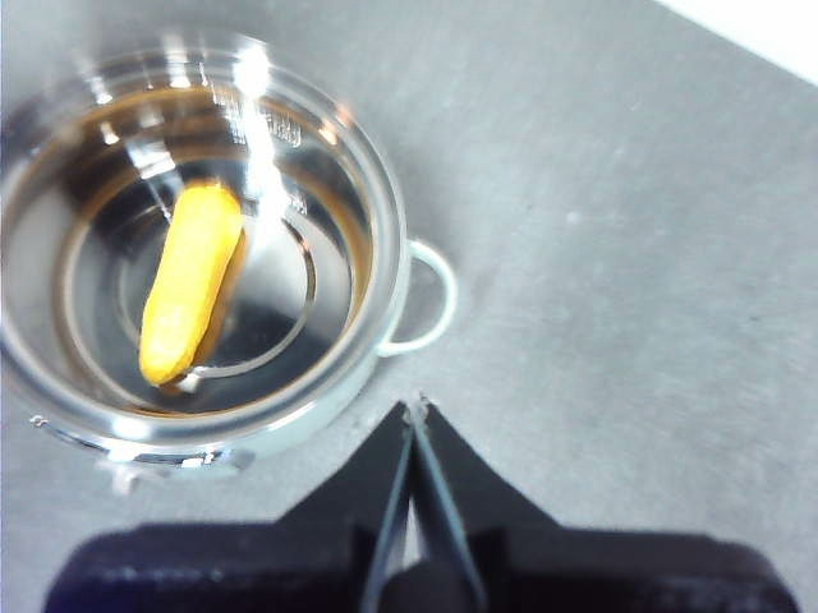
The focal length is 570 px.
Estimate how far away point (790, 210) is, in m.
0.555
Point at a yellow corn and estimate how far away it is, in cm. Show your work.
Position in the image: (191, 281)
Endpoints: (159, 386), (220, 183)
Size in pixels = √((220 − 159)² + (386 − 183)²) = 212 px
True size ≈ 13.4 cm
Depth = focal length × true size / size in pixels = 570 × 13.4 / 212 = 36.0 cm
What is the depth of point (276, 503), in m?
0.414
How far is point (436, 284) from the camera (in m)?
0.477
